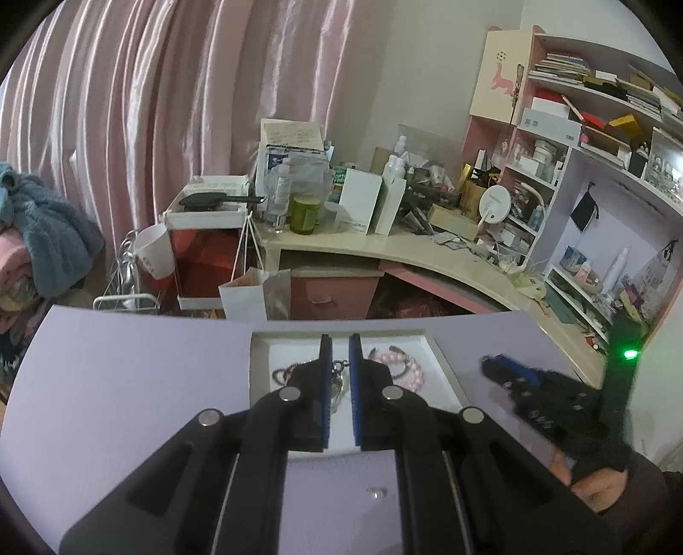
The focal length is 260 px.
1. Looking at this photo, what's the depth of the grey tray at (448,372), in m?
Roughly 0.384 metres
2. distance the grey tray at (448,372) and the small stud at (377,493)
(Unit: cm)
Roughly 22.9 centimetres
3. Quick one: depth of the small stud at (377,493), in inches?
Roughly 8.8 inches
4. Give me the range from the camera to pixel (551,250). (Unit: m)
Roughly 0.841 metres
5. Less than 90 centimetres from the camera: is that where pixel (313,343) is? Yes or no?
Yes
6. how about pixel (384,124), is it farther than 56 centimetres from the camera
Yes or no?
Yes
